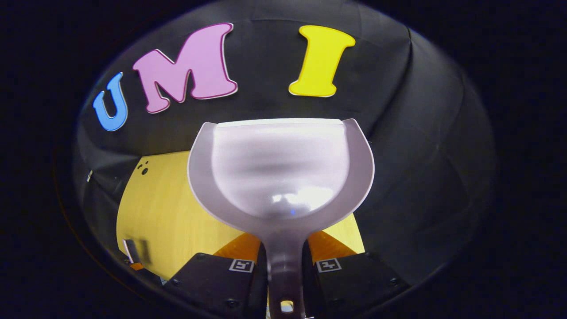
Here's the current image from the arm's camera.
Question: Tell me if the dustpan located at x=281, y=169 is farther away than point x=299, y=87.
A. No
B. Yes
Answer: A

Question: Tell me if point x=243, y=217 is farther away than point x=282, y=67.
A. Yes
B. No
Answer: B

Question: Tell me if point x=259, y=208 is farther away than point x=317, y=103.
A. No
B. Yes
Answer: A

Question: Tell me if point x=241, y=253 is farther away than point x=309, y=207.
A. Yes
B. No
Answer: B

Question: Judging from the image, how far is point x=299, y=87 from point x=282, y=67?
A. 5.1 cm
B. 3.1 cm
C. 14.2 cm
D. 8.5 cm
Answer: D

